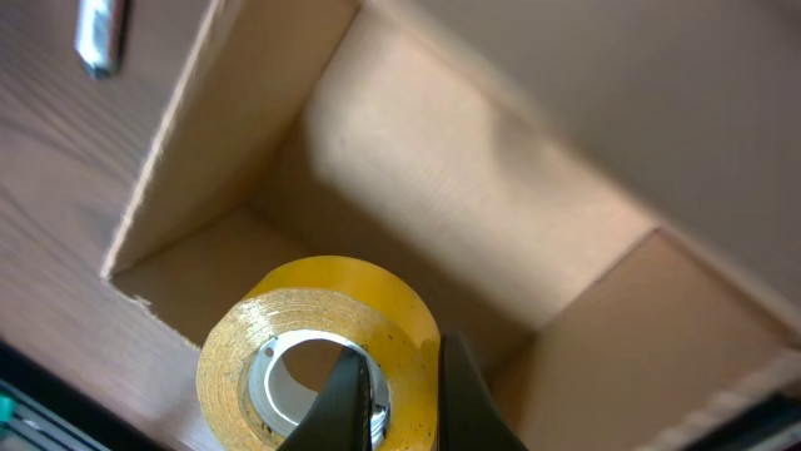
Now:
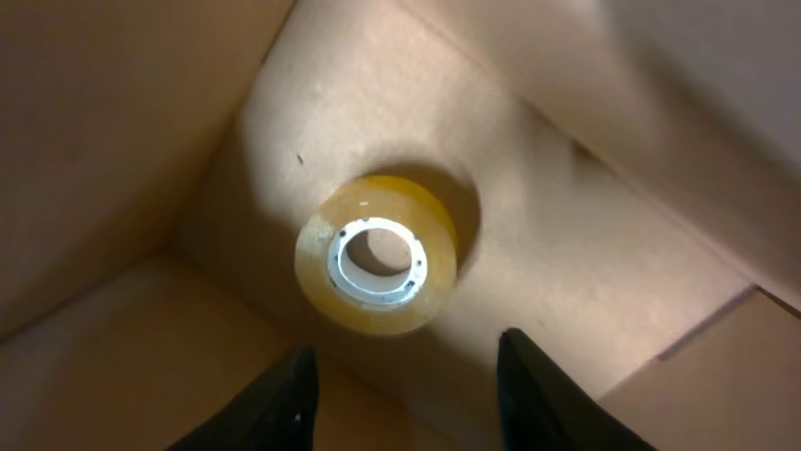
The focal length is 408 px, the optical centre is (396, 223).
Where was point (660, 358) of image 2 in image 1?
[596, 283]
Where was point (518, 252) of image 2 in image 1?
[493, 205]
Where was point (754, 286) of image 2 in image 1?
[656, 227]
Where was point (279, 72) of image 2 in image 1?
[330, 82]
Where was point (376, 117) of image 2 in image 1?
[394, 112]
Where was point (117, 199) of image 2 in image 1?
[234, 162]
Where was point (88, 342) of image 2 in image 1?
[211, 255]
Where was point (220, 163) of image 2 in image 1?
[288, 144]
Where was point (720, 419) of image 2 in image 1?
[622, 310]
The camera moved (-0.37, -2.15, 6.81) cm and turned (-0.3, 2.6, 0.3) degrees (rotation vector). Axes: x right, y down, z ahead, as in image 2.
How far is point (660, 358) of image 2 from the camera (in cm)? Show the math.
Match in image 1: (596, 283)
Lens distortion: small
Corrected for the turn = (596, 283) rotated by (0.3, -2.6, -0.3) degrees = (574, 279)
Disparity in x = 574 - 660 = -86 px
Pixels from centre = 574 - 396 = 178 px
Depth = (focal length * move right - pixels from centre * move ahead) / disparity = (408 * (-0.37) - 178 * 6.81) / (-86) = (-150.96 - 1212.18) / (-86) = -1363.14 / (-86) = 15.9 cm
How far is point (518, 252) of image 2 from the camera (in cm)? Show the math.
Match in image 1: (493, 205)
Lens distortion: small
Corrected for the turn = (493, 205) rotated by (0.3, -2.6, -0.3) degrees = (474, 203)
Disparity in y = 203 - 252 = -49 px
Pixels from centre = 203 - 223 = -20 px
Depth = (focal length * move down - pixels from centre * move ahead) / disparity = (408 * (-2.15) - (-20) * 6.81) / (-49) = (-877.2 - (-136.2)) / (-49) = -741 / (-49) = 15.1 cm
